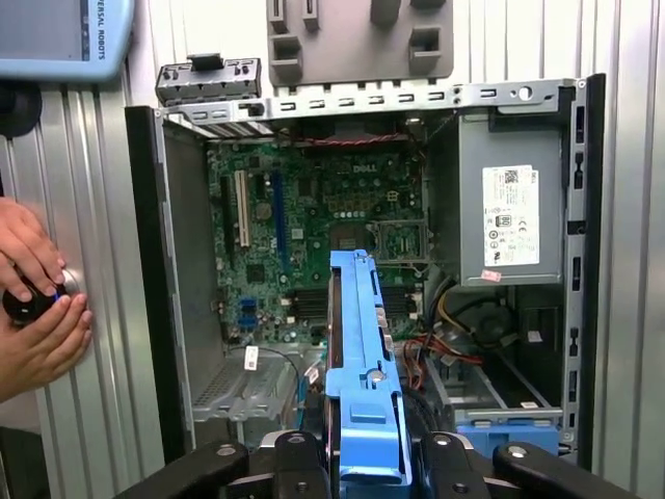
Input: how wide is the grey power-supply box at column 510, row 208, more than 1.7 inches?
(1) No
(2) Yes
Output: (2)
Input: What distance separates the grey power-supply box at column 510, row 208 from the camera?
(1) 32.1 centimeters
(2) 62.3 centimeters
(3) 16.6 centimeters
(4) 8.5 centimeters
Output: (1)
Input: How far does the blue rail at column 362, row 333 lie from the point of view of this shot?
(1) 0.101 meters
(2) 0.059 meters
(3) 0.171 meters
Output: (3)
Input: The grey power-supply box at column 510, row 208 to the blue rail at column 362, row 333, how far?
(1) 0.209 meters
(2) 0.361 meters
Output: (1)
